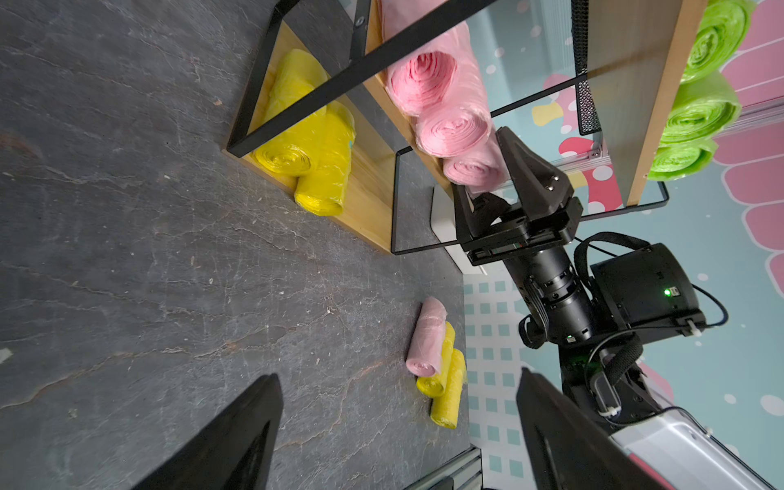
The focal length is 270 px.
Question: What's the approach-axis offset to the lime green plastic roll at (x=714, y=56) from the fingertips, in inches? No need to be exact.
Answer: 6 in.

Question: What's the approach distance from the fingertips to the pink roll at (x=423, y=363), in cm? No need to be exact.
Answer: 25 cm.

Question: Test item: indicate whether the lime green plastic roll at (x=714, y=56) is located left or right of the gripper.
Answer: Right.

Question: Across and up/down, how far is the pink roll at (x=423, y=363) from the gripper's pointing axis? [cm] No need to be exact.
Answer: 5 cm to the right, 29 cm down.

